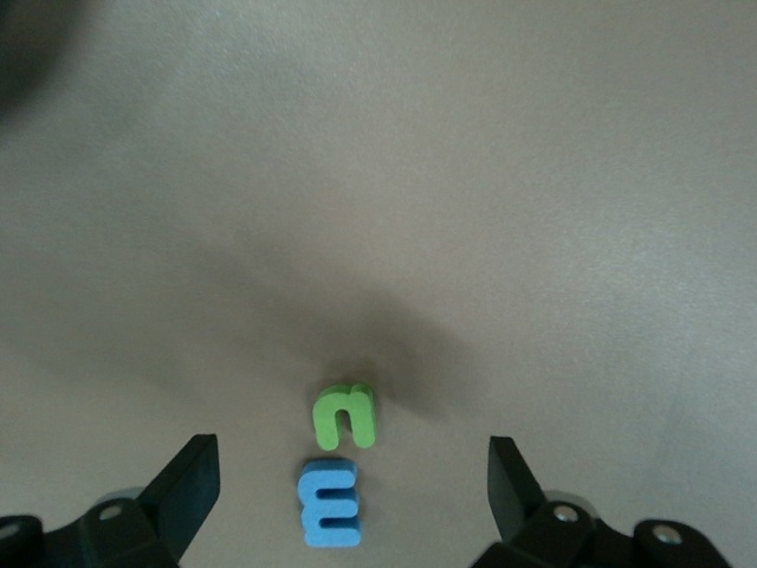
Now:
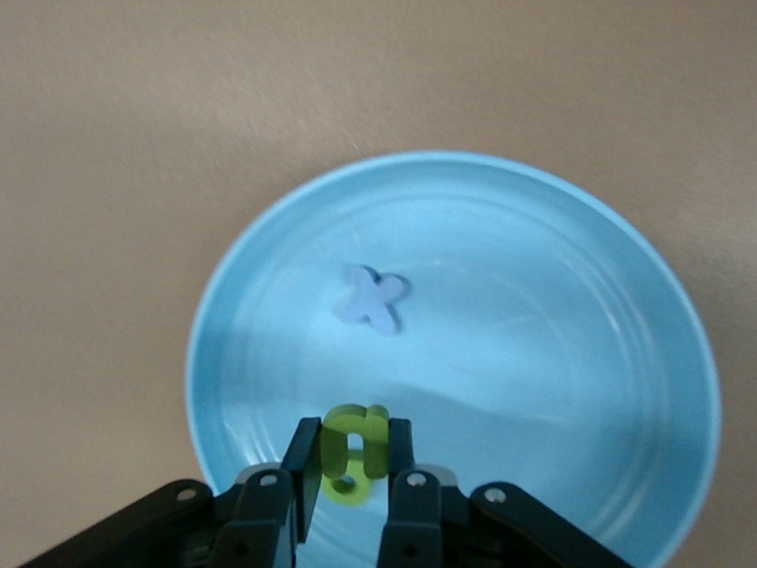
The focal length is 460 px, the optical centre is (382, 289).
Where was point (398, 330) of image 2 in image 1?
out of view
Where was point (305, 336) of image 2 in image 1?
out of view
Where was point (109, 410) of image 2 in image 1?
out of view
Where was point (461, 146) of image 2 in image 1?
out of view
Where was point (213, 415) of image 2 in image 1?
out of view
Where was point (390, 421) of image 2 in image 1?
on the gripper
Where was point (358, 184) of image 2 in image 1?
out of view
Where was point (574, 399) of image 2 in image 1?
out of view
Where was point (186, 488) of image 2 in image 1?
on the gripper
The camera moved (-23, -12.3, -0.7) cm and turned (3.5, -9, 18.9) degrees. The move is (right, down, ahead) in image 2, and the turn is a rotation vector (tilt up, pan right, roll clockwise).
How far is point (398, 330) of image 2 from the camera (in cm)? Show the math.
In image 1: out of view, so can't triangulate
Depth by eye ≈ 19.2 cm
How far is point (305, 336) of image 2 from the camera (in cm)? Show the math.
In image 1: out of view, so can't triangulate
Depth by eye ≈ 19.8 cm
